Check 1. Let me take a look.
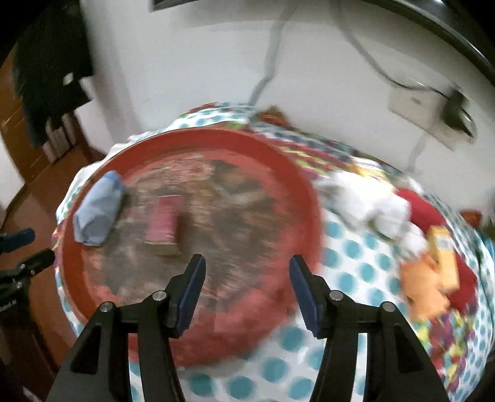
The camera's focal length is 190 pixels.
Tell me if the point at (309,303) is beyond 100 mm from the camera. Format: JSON {"value": false}
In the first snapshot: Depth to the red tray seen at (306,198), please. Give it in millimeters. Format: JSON {"value_mm": 215}
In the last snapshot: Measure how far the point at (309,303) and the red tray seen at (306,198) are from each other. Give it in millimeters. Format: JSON {"value_mm": 156}
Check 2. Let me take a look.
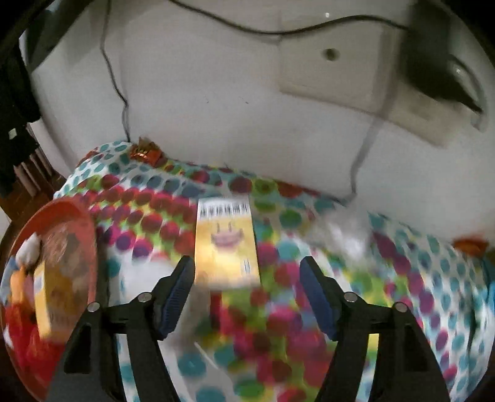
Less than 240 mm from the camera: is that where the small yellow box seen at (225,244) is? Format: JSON {"value": true}
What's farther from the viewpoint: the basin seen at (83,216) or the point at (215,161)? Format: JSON {"value": "point at (215,161)"}
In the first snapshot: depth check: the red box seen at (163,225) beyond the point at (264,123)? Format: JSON {"value": false}
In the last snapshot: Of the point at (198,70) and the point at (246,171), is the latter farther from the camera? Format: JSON {"value": true}
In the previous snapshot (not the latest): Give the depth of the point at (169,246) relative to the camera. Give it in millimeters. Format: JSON {"value_mm": 174}
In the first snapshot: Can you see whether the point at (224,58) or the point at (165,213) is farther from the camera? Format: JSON {"value": "point at (224,58)"}
